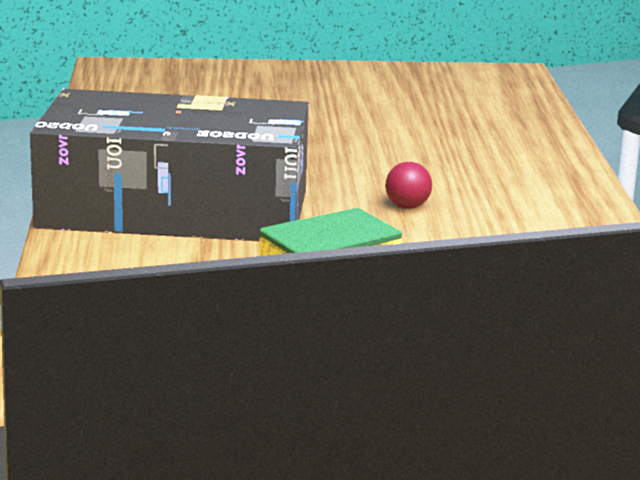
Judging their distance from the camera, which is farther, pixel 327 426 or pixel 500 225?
pixel 500 225

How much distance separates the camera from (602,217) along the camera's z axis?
1.37 m

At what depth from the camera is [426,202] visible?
1.39m

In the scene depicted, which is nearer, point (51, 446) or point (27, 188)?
point (51, 446)

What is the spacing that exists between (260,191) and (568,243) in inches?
22.26

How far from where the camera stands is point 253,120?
1.32 meters

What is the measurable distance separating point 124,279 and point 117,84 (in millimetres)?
1014

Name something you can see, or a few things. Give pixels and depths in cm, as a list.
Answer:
- box (168, 164): 127.9 cm

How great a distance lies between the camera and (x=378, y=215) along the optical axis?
1.36 meters

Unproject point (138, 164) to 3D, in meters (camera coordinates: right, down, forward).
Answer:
(-0.143, -0.059, 1.281)

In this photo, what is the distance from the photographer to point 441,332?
74.6cm

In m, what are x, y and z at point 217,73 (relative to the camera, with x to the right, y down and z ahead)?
(-0.108, -0.176, 1.720)

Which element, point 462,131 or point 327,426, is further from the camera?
point 462,131

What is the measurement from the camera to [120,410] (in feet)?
2.35

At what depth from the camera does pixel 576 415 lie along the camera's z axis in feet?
2.61

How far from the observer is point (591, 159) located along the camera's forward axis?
150.7 cm

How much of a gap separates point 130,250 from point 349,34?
300.8cm

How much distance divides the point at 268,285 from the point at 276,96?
0.96 metres
